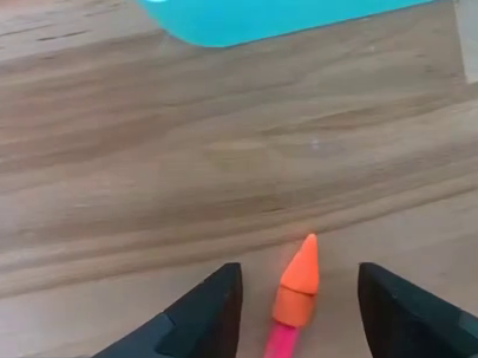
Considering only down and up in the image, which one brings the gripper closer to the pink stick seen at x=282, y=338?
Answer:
down
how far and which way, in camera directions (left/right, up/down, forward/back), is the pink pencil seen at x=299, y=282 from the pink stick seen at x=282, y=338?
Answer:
right 0.004 m, up 0.016 m, back 0.003 m
